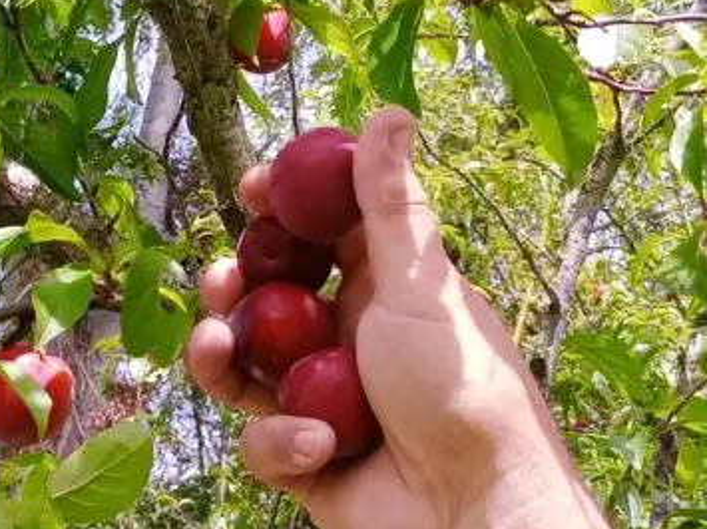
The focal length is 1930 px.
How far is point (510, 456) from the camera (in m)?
0.585
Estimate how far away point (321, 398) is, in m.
0.588
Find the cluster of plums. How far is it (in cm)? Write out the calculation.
Pixel: (295, 283)
Edge pixels: (299, 136), (343, 458)
Size in pixels = √((343 − 299)² + (458 − 136)²) = 325 px
True size ≈ 10.3 cm
Distance = focal length × true size / size in pixels = 1930 × 10.3 / 325 = 61.2 cm
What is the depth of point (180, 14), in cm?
68.1
